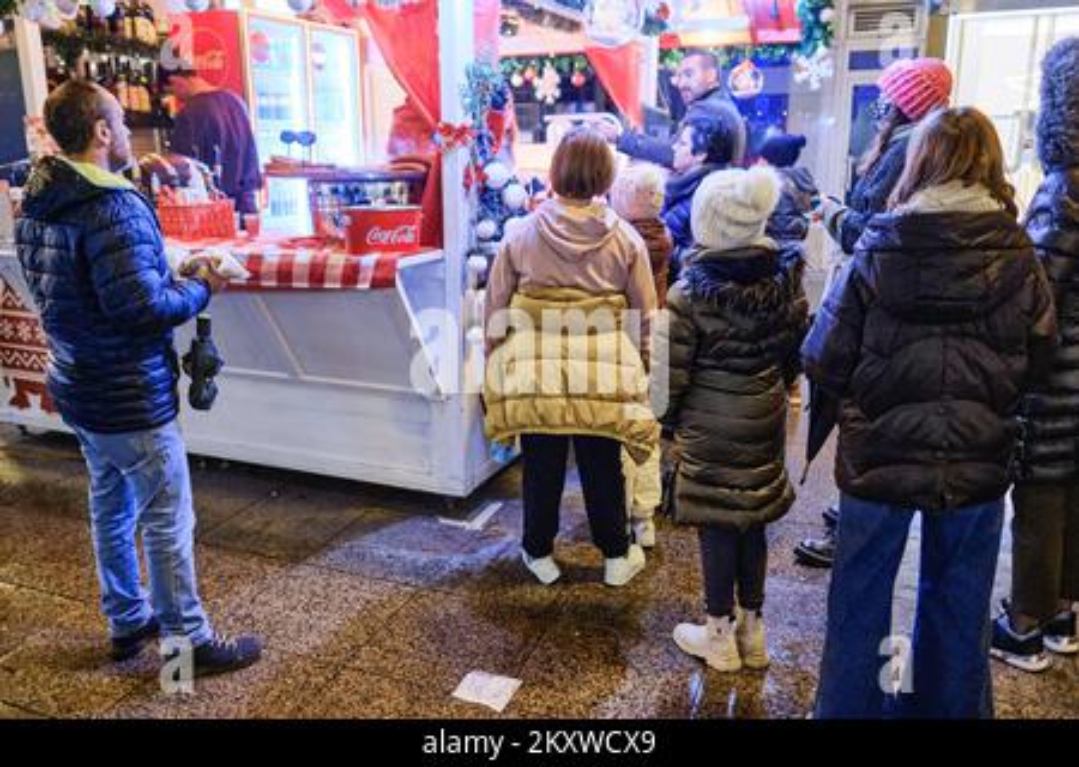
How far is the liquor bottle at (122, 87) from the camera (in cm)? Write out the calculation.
Opposite edges: (117, 58), (124, 109)
True size ≈ 27.1 cm
Apparent size = sqrt((124 - 117)^2 + (109 - 58)^2) = 51 px
Focal length ≈ 850 px
Depth = focal length * true size / apparent size = 850 * 27.1 / 51 = 451.7 cm
